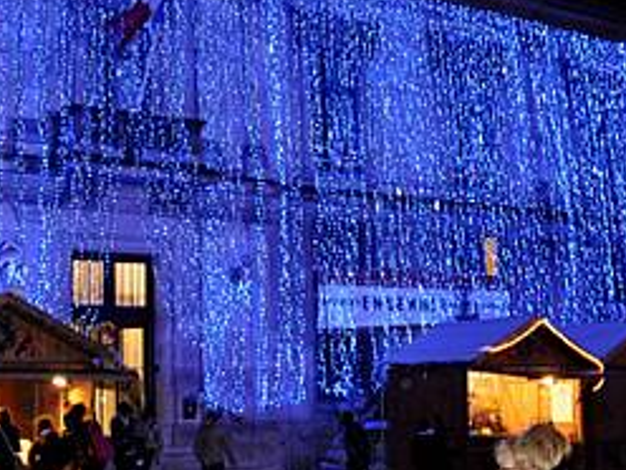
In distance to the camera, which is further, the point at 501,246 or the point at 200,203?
the point at 501,246

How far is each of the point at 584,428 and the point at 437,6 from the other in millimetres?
11087

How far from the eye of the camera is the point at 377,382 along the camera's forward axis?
87.6 ft

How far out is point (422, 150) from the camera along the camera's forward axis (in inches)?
1132

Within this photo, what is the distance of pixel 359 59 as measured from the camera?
27889mm

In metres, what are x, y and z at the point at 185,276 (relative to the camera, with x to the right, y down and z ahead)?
(-2.70, 0.89, 24.08)

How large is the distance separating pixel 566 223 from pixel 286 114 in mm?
9270

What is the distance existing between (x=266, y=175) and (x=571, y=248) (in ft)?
32.8

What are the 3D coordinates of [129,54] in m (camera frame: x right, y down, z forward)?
(-3.94, -3.90, 24.18)

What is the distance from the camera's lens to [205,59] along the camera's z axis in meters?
25.1

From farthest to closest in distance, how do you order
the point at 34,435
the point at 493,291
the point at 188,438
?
the point at 493,291 → the point at 188,438 → the point at 34,435

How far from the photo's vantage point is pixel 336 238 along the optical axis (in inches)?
1058

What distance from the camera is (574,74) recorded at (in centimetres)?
3231

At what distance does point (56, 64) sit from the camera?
75.4 feet

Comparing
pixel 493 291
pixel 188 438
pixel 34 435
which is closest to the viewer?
pixel 34 435

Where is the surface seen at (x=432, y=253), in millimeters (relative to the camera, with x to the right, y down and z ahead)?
(2879, 434, 28562)

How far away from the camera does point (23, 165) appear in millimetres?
22085

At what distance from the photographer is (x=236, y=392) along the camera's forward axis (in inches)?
958

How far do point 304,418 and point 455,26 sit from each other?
36.4 feet

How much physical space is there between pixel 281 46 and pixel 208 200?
4.26 m

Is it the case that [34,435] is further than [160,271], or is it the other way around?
[160,271]

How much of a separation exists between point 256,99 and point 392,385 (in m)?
6.93

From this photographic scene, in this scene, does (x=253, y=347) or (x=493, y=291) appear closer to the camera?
(x=253, y=347)
